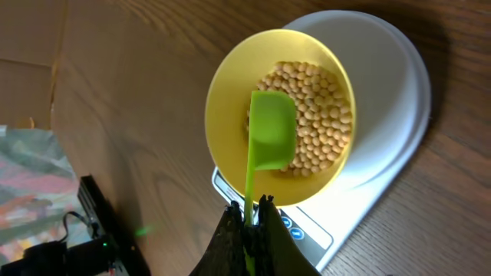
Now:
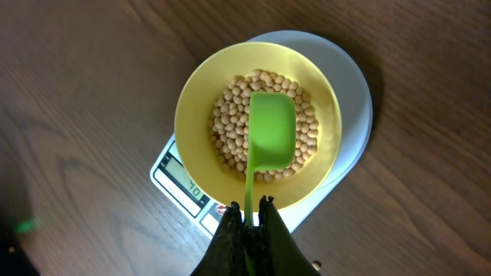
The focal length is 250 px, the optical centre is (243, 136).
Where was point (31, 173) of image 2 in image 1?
[138, 187]
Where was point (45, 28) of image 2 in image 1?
[139, 74]
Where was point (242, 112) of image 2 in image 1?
hidden
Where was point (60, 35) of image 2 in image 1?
[147, 76]
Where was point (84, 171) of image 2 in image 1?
[170, 183]
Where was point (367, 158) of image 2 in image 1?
[439, 139]
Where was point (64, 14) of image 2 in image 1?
[148, 59]
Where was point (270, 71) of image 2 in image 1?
[292, 61]
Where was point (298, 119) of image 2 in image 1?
[324, 104]
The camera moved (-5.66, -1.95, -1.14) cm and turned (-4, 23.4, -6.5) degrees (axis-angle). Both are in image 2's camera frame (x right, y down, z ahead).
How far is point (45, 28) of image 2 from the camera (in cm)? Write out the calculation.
Match in image 1: (139, 74)
Lens distortion: small
Without the rotation = (139, 74) rotated by (4, -23.4, 6.5) degrees = (-8, 9)
Parallax in x = -8 - 45 = -53 px
Pixels from centre = -8 - 243 = -251 px
Depth = (focal length · move right - pixels from centre · move ahead) / parallax = (250 · (-5.66) - (-251) · (-1.14)) / (-53) = (-1415 - 286.14) / (-53) = -1701.14 / (-53) = 32.1 cm
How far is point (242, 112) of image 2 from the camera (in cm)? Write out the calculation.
Match in image 1: hidden, so can't triangulate
Depth by eye ≈ 20.8 cm
